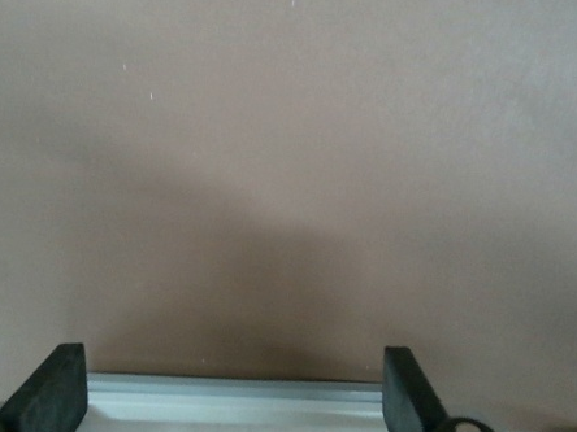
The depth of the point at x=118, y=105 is 327 mm.
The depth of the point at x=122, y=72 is 320 mm.
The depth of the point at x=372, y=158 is 343 mm.
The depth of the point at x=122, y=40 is 314 mm.
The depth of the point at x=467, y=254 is 366 mm.
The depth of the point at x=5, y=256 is 358 mm.
